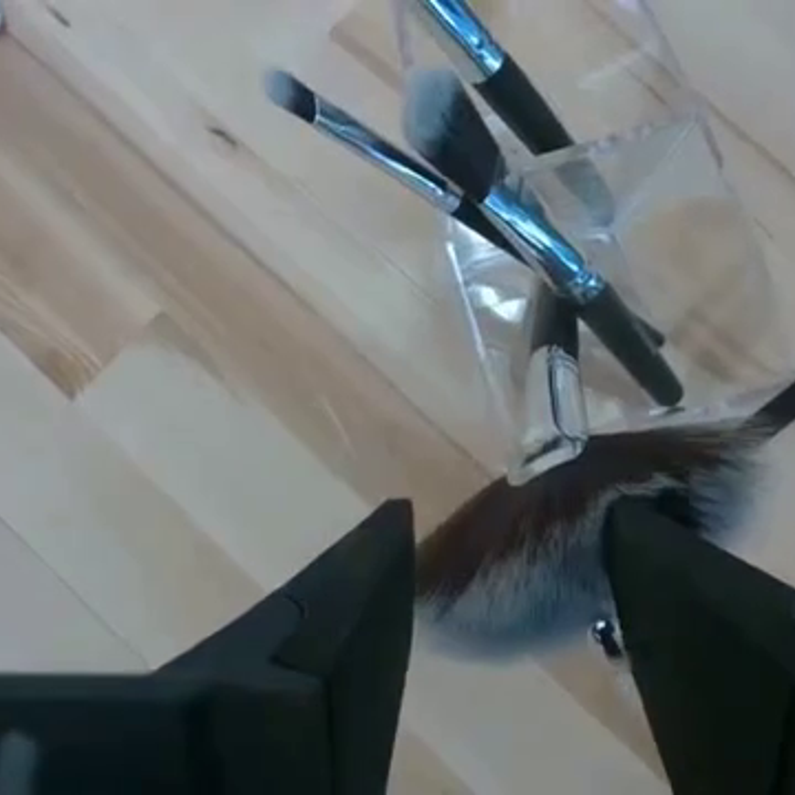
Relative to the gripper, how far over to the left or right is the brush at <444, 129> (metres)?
Left: 0.010 m
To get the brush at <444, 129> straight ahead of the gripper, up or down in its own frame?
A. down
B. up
B
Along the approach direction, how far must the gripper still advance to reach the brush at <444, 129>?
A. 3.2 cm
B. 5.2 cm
B
